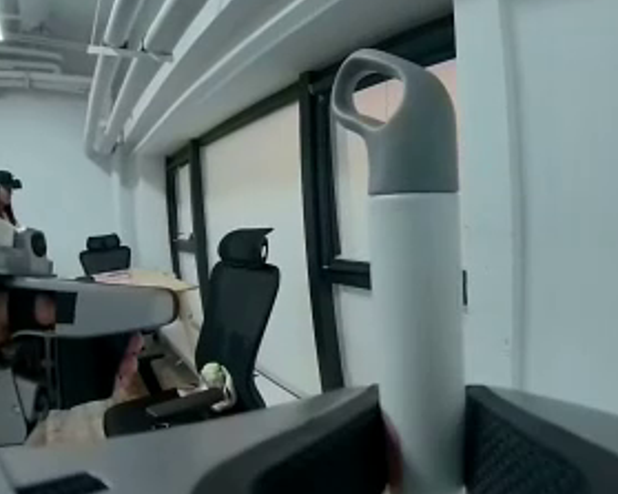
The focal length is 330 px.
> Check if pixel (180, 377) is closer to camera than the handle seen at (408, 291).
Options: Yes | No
No
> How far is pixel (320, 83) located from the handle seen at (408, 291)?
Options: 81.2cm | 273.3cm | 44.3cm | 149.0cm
149.0cm
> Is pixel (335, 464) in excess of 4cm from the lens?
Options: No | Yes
Yes
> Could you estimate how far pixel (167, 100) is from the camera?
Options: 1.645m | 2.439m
2.439m
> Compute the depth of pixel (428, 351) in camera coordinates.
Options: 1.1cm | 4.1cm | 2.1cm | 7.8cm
7.8cm
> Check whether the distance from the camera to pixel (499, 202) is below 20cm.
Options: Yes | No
No
